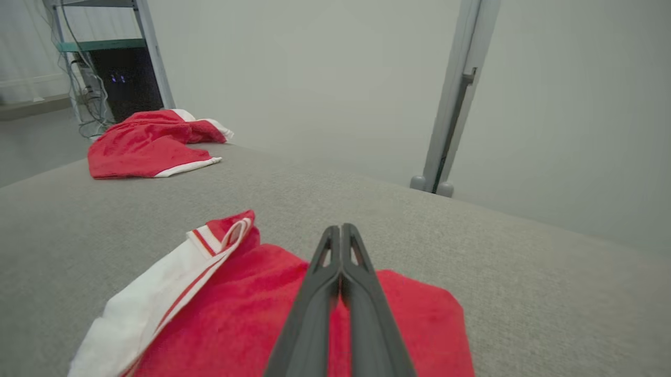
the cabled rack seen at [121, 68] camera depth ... 184 cm
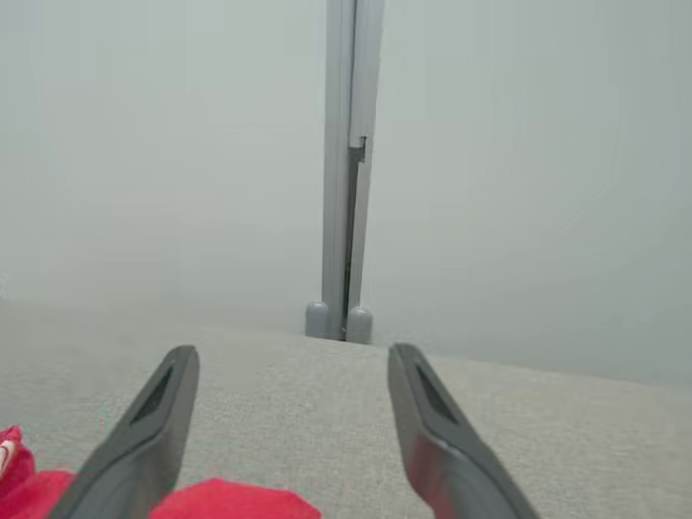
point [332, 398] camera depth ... 36 cm
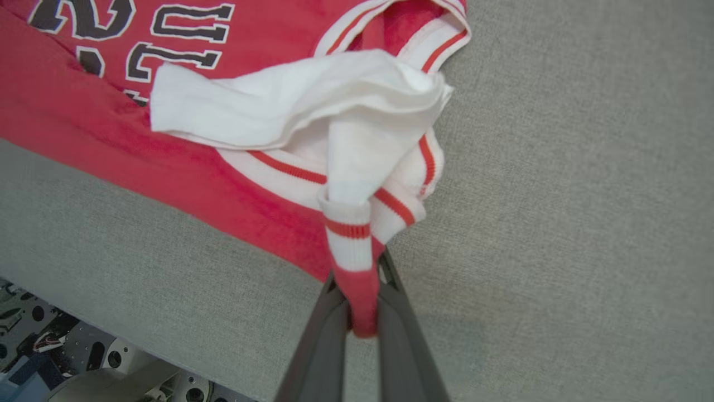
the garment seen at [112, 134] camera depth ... 15 cm
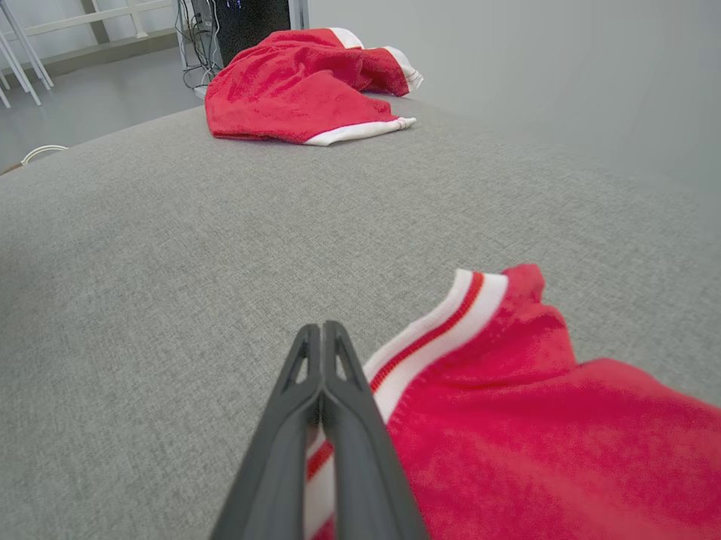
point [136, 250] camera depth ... 20 cm
